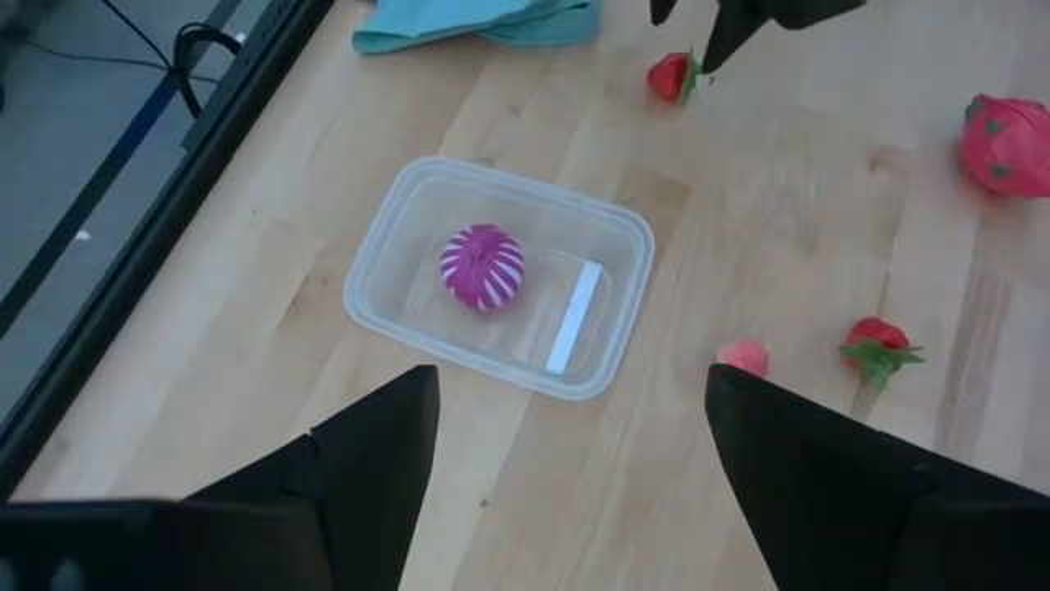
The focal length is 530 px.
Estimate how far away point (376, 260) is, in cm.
33.7
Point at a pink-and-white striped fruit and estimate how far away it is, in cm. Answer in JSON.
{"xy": [484, 268], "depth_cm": 33.1}
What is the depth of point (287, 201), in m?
0.411
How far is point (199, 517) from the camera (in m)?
0.040
